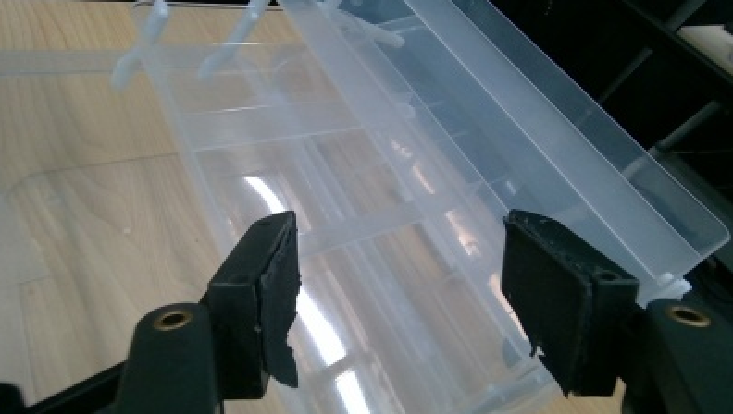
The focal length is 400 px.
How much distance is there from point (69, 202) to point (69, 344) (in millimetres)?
112

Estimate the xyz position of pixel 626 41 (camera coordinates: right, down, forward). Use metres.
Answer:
(1.071, -0.683, 1.649)

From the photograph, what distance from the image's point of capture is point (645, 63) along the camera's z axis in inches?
63.72

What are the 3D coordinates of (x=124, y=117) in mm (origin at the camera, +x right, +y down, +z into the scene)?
(-221, -82, 368)

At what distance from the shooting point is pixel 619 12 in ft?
2.91

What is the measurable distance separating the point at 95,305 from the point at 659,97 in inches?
78.26

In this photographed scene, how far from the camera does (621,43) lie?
166.5 cm

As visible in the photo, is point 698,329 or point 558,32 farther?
point 558,32

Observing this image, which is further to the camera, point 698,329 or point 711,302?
point 711,302

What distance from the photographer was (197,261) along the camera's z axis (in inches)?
12.07

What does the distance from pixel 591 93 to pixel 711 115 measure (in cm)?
70.7

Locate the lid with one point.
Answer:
(458, 146)

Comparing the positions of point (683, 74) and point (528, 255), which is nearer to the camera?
point (528, 255)

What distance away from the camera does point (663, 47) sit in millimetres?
838

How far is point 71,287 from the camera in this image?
0.27 metres

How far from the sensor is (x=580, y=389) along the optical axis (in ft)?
0.24

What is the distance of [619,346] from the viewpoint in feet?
0.23

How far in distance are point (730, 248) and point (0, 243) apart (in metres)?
1.72
